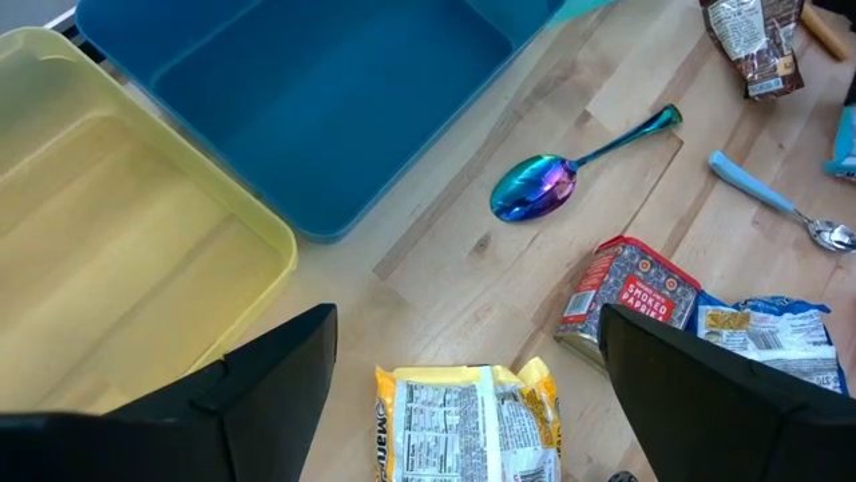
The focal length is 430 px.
After a top-bottom mirror of this image, would the part of the yellow bin at x=121, y=255 sit in the right or left half?
=> left
Suppose the picture is shown in a mirror. Does the yellow bin at x=121, y=255 then appear on the right?
=> yes
